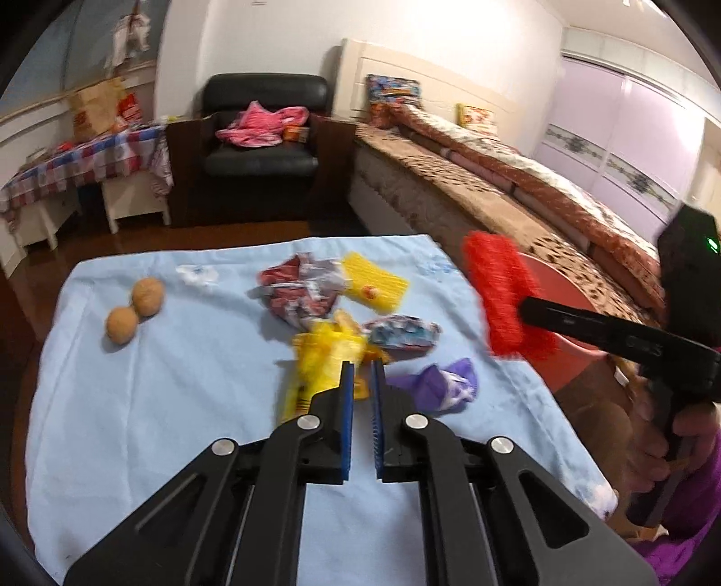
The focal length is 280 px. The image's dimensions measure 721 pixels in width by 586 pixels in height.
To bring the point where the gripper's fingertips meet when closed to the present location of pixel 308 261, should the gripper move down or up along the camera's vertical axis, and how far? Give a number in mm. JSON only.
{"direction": "up", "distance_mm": 69}

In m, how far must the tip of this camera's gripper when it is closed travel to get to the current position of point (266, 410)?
0.100

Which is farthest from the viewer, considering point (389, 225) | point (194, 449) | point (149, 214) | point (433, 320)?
point (149, 214)

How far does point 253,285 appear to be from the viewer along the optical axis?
0.887 feet

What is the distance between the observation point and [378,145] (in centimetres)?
106.2

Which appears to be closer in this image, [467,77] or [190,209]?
[190,209]

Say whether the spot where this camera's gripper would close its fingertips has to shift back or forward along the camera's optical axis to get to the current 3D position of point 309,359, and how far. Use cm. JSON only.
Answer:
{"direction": "forward", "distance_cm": 6.5}

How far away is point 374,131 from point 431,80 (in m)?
0.855

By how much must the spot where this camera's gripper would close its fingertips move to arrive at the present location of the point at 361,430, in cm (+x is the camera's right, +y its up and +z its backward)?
(0.1, -6.4, -5.8)

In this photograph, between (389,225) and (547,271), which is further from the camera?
(389,225)

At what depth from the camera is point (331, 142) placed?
1.141 m

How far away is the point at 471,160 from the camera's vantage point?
3.022ft

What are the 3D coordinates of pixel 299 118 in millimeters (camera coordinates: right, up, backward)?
(-344, 1002, -1294)

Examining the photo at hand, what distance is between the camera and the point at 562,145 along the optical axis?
79.34 inches

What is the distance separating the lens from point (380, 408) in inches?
3.45

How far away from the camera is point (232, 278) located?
26.8 cm

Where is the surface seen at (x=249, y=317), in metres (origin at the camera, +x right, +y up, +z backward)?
(-0.104, -0.018, -0.242)

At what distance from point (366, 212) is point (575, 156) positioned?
2497 mm

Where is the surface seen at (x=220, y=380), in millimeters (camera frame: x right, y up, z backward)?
(-111, -65, -191)

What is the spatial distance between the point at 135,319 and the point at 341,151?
123.2 cm

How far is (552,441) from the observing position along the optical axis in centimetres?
18.7

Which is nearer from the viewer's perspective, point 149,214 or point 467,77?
point 149,214

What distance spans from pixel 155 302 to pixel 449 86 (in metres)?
2.285

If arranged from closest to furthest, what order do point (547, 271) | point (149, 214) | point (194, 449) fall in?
point (194, 449) < point (547, 271) < point (149, 214)

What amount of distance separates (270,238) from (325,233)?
0.891 feet

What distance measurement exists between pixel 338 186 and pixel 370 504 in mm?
1357

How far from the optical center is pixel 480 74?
1573 millimetres
